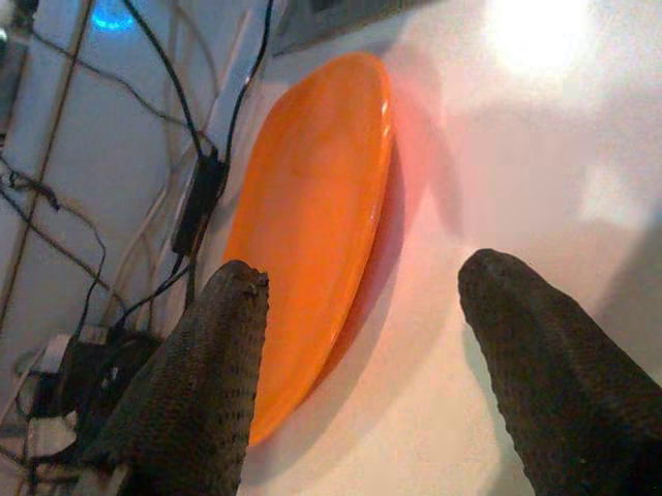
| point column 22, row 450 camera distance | 0.502 m |
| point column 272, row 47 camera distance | 0.452 m |
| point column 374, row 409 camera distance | 0.139 m |
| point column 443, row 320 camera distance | 0.124 m |
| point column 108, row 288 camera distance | 0.568 m |
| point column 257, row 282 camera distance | 0.092 m |
